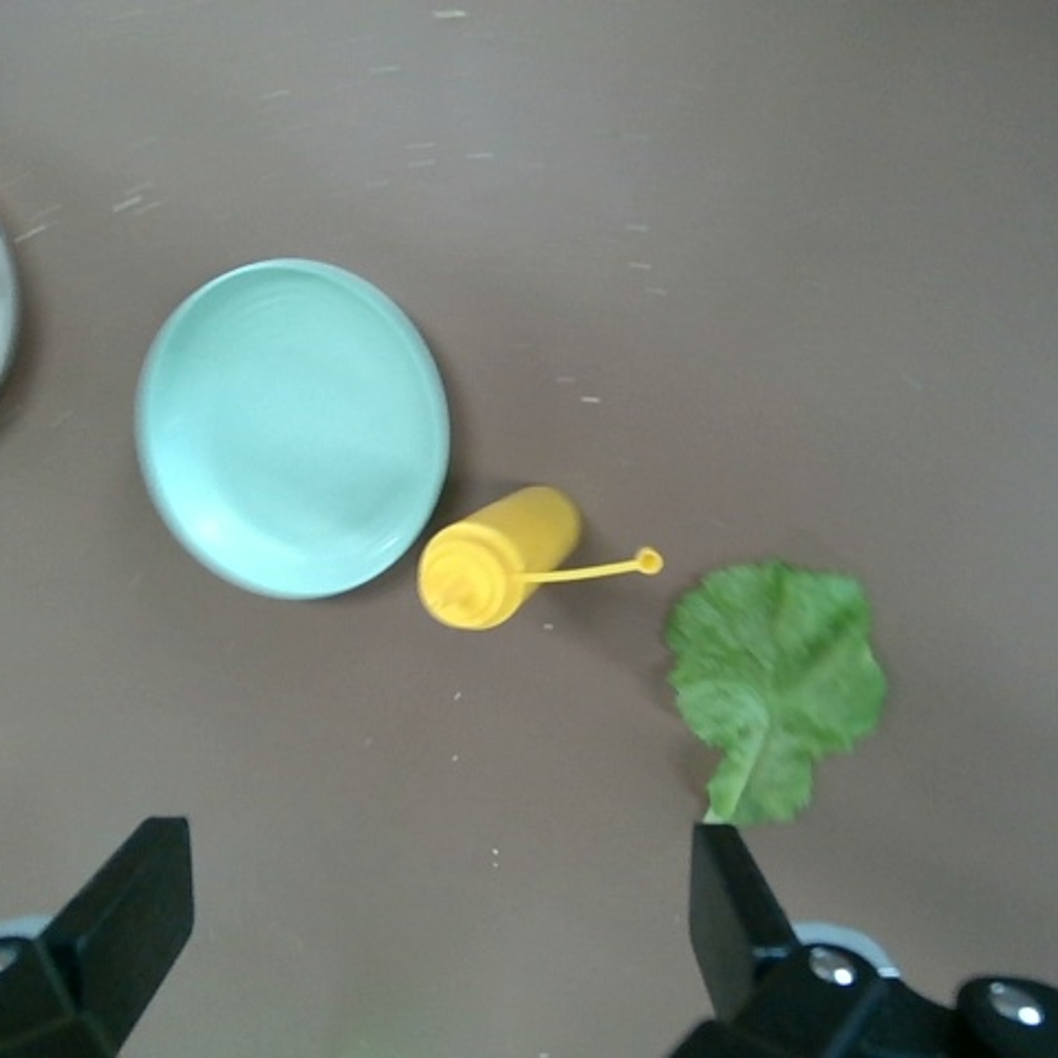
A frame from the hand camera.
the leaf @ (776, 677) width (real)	107 mm
